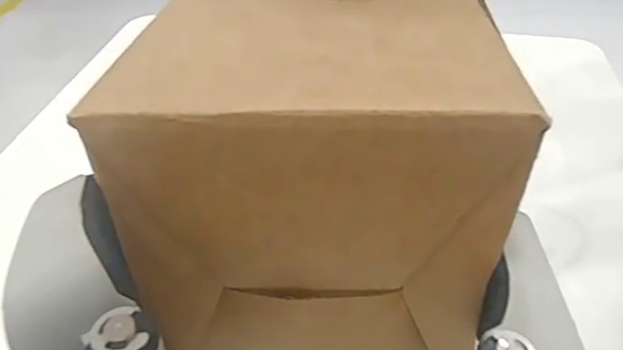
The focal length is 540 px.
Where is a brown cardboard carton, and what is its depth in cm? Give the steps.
Location: (313, 162)
Edge pixels: (105, 193), (521, 193)
Apparent size = 521 - 105 = 416 px
Actual size ≈ 7.5 cm
Distance = focal length · actual size / apparent size = 540 · 7.5 / 416 = 9.7 cm
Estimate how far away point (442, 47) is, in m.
0.11
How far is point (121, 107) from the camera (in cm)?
9.0
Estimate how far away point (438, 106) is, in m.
0.09
